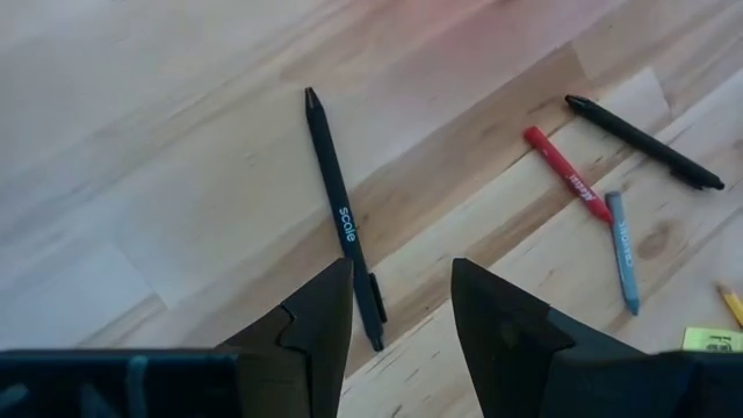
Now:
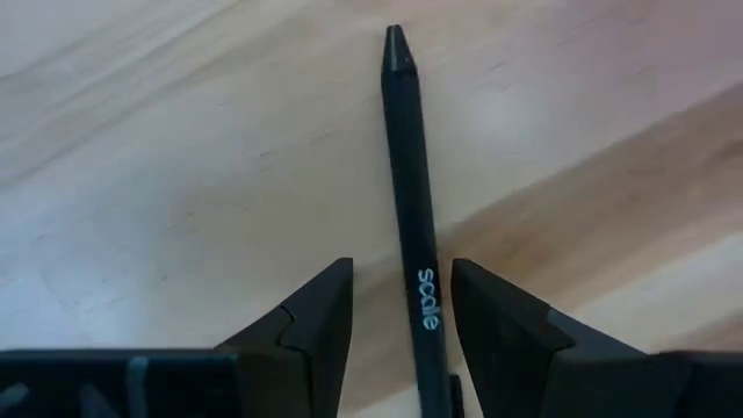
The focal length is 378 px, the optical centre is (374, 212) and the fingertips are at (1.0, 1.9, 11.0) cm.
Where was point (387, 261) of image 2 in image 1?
[323, 210]
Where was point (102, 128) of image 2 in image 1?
[153, 154]
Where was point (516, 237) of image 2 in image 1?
[390, 188]
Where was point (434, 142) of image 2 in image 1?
[339, 137]
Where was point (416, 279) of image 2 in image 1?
[339, 214]
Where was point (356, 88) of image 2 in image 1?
[290, 118]
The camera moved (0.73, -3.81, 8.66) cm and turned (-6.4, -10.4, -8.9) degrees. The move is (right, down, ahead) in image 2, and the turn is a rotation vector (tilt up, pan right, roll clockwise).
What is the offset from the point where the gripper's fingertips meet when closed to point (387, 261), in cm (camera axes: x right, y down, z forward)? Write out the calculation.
Same point in image 1: (323, 210)
Lens distortion: small
With the camera's turn undone = (323, 210) rotated by (6.4, 10.4, 8.9) degrees = (396, 165)
Parallax in y = 165 - 261 = -96 px
Pixels from centre = 165 - 212 = -47 px
Depth = (focal length · move down - pixels from centre · move ahead) / parallax = (378 · (-3.81) - (-47) · 8.66) / (-96) = (-1440.18 - (-407.02)) / (-96) = -1033.16 / (-96) = 10.8 cm
Right of the camera = (x - centre x) · depth / focal length = (387 - 374) · 10.8 / 378 = 0.4 cm
Down from the camera = (y - centre y) · depth / focal length = (261 - 212) · 10.8 / 378 = 1.4 cm
Offset = (right, down, depth) - fingertips = (0.4, 1.4, 10.8) - (1.0, 1.9, 11.0) = (-0.6, -0.5, -0.2) cm
If I closed now, would that point be between the fingertips? yes
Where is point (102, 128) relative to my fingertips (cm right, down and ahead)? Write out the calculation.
Same point in image 1: (153, 154)
Lens distortion: small
With the camera's turn undone = (153, 154) rotated by (6.4, 10.4, 8.9) degrees = (246, 90)
Parallax in x = 246 - 102 = 144 px
Pixels from centre = 246 - 374 = -128 px
Depth = (focal length · move right - pixels from centre · move ahead) / parallax = (378 · 0.73 - (-128) · 8.66) / 144 = (275.94 - (-1108.48)) / 144 = 1384.42 / 144 = 9.6 cm
Right of the camera = (x - centre x) · depth / focal length = (102 - 374) · 9.6 / 378 = -6.9 cm
Down from the camera = (y - centre y) · depth / focal length = (128 - 212) · 9.6 / 378 = -2.1 cm
Offset = (right, down, depth) - fingertips = (-6.9, -2.1, 9.6) - (1.0, 1.9, 11.0) = (-7.9, -4.0, -1.4) cm
If I closed now, would that point be between the fingertips? no
